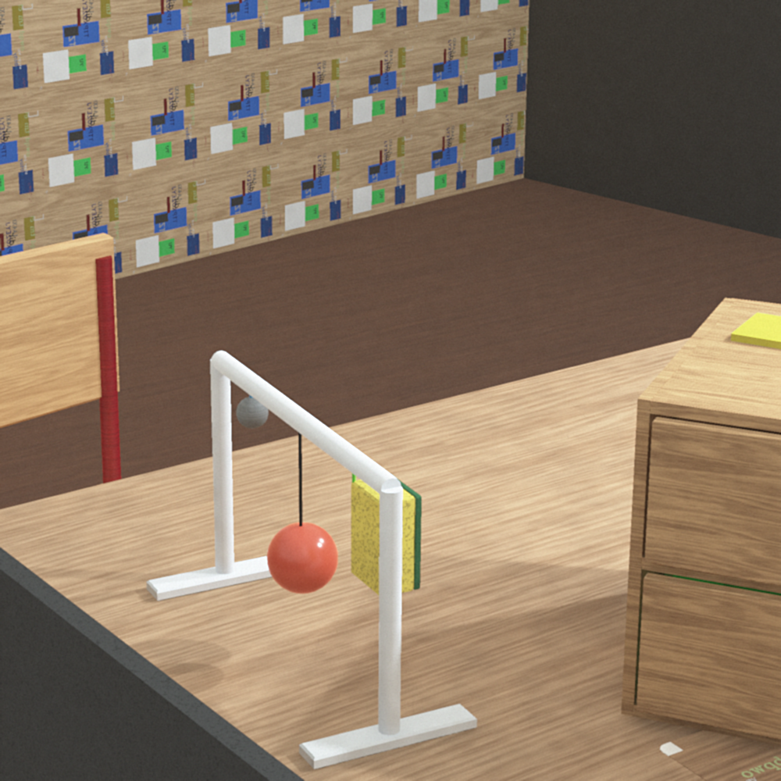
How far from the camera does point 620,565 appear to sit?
212.0 cm

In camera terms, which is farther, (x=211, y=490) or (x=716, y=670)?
(x=211, y=490)

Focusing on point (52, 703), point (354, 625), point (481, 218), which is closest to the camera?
point (52, 703)

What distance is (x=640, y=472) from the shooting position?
173.7 cm

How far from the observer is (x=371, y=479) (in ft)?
5.575

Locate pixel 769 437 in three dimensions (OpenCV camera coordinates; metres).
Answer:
(0.314, 0.039, 1.670)

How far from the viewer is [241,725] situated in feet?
5.893

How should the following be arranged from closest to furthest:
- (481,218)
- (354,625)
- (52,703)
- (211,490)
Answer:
(52,703), (354,625), (211,490), (481,218)

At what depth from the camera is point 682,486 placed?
67.43 inches

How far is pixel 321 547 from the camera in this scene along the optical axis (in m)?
1.861

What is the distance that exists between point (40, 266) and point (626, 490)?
0.995 meters

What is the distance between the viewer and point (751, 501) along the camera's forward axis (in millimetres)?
1693

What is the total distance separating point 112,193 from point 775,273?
1889 mm

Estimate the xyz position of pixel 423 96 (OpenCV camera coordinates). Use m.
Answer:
(0.105, -0.927, 6.364)

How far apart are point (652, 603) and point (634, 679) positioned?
0.086 meters

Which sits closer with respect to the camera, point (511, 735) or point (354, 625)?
point (511, 735)

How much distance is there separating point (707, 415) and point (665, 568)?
0.491ft

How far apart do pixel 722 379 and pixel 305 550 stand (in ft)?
1.345

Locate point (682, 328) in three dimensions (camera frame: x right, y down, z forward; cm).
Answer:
(76.6, -16.3, 528.7)

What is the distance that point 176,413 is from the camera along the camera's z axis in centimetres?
466.5

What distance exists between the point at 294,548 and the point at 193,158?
13.165ft

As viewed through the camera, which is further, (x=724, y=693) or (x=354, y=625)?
(x=354, y=625)

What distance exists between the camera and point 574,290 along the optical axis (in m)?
5.600
